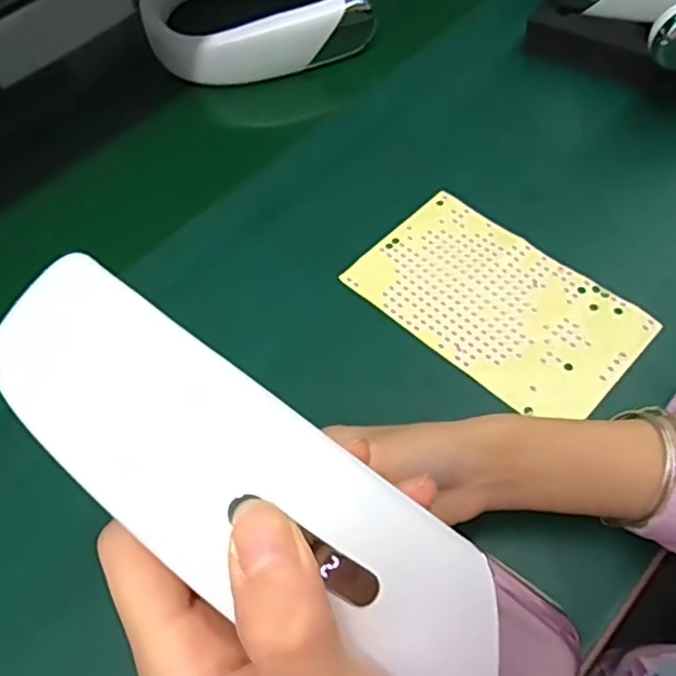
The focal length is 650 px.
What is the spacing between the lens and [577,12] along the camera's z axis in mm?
557

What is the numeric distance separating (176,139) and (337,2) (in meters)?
0.189

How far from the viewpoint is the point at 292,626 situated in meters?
0.124

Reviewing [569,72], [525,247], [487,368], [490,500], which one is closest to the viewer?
[490,500]

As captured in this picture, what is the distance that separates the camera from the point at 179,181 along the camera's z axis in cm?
58.2

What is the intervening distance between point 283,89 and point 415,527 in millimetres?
555

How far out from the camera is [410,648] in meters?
0.160

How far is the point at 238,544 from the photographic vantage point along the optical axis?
0.138m

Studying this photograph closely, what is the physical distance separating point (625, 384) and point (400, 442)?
183 mm

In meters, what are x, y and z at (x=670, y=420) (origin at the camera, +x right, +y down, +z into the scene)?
(0.174, 0.044, 0.335)

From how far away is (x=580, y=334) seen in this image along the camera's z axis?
423mm

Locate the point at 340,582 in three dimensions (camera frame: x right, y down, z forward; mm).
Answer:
(1, 58, 150)

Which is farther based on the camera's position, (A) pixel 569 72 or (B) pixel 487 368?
(A) pixel 569 72

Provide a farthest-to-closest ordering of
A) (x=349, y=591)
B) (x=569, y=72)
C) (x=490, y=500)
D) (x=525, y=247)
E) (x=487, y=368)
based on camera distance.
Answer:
1. (x=569, y=72)
2. (x=525, y=247)
3. (x=487, y=368)
4. (x=490, y=500)
5. (x=349, y=591)

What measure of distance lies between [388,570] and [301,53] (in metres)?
0.551

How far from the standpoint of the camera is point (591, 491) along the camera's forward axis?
0.330 meters

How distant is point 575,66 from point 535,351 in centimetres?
30.1

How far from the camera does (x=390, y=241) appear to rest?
1.570 feet

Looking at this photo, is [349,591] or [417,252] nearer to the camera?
[349,591]

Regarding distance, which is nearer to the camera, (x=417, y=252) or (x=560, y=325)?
(x=560, y=325)

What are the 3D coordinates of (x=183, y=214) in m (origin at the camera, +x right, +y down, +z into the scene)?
(-0.137, -0.108, 0.574)

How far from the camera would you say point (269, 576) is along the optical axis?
0.132 metres

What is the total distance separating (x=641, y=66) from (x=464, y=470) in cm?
40.8
